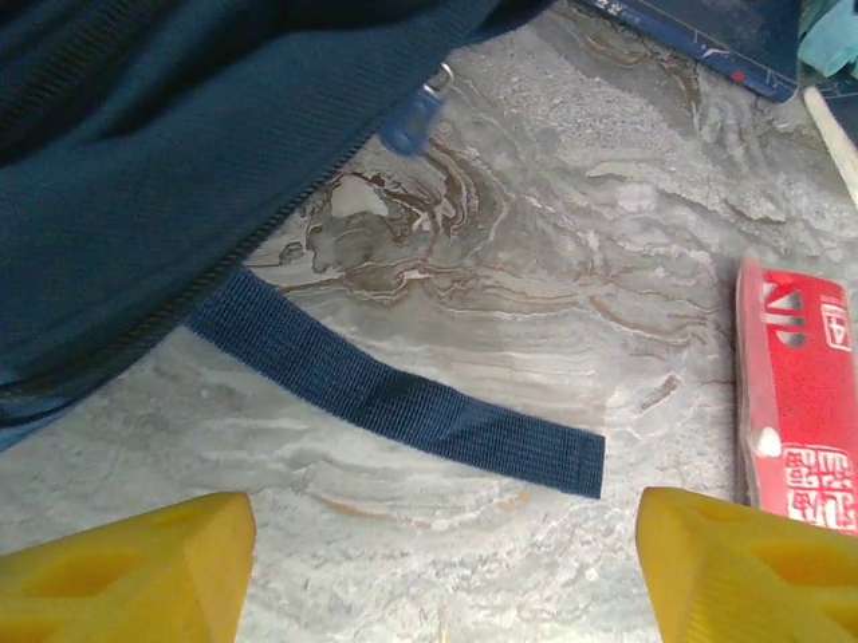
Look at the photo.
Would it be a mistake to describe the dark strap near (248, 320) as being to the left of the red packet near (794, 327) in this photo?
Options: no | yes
no
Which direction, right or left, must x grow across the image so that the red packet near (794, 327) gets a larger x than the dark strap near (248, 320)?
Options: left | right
right
